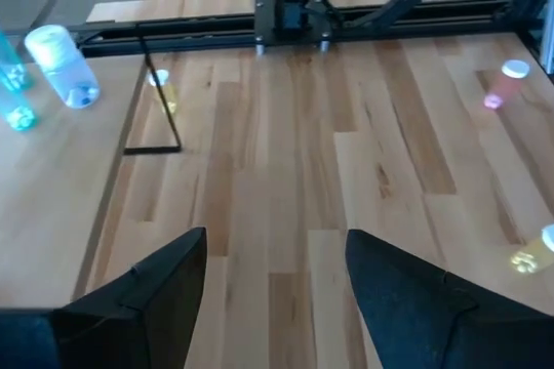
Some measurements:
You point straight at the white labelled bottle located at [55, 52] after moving 16 centimeters to the left and 7 centimeters up.
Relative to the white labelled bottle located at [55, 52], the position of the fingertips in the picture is lower.
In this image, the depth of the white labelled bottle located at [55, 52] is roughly 26 centimeters.
